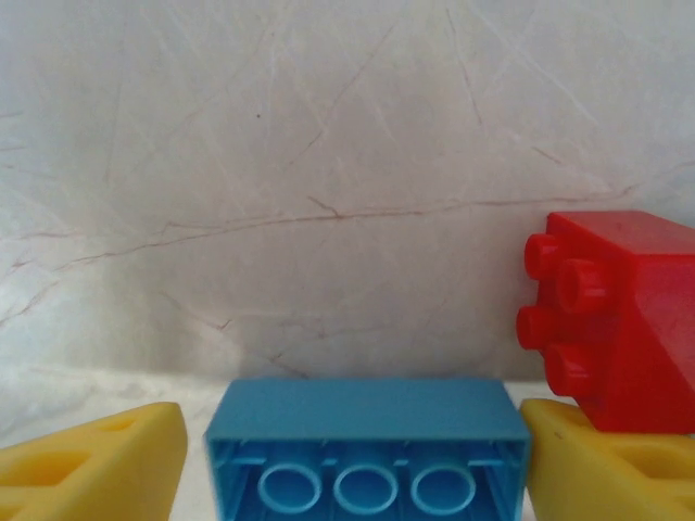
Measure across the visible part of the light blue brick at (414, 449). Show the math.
Real size ≈ 6.1 cm
Endpoints: (207, 449), (529, 449)
Apparent size = 529 − 207 = 322 px
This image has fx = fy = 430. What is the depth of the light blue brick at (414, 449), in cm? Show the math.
Depth = focal length × real size ÷ apparent size = 430 × 6.1 ÷ 322 = 8.1 cm
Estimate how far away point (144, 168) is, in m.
0.091
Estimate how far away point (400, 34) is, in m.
0.081
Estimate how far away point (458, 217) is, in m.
0.092
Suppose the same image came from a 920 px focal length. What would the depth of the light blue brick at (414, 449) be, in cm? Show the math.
Depth = focal length × real size ÷ apparent size = 920 × 6.1 ÷ 322 = 17.4 cm
